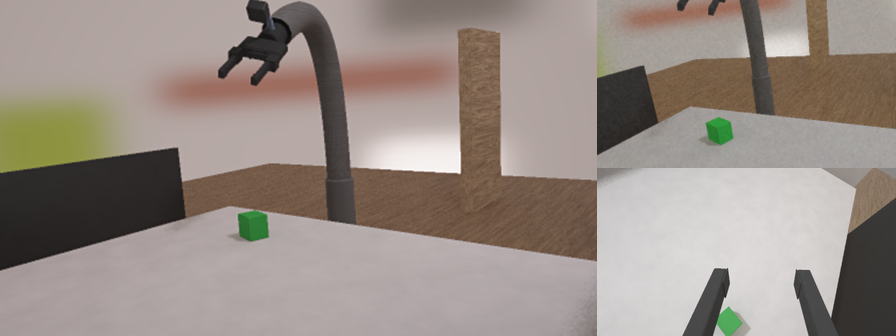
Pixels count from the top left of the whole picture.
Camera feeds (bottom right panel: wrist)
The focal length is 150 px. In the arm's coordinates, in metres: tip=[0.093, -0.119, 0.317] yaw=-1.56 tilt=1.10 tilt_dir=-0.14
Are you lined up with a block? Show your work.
Block: pixel (728, 322)
Where the gripper would land if it went straight down: (730, 315)
Error right in the picture ≈ -0.003 m
Error up in the picture ≈ -0.015 m
Picture right, in the arm's axes = (cos(yaw), sin(yaw)) = (cos(-1.56), sin(-1.56)) = (0.011, -1.000)
Picture up, in the arm's axes = (-sin(yaw), cos(yaw)) = (1.000, 0.011)
Move = error right × picture right + error up × picture up = -0.003 × (0.011, -1.000) + (-0.015) × (1.000, 0.011) = (-0.015, 0.003) m
New position = tip + move = (0.093, -0.119) + (-0.015, 0.003) = (0.078, -0.116) m
Distance to move = √((-0.015)² + 0.003²) = 0.015 m
Lined up (within 0.02 m)? 0.015 < 0.02, so yes
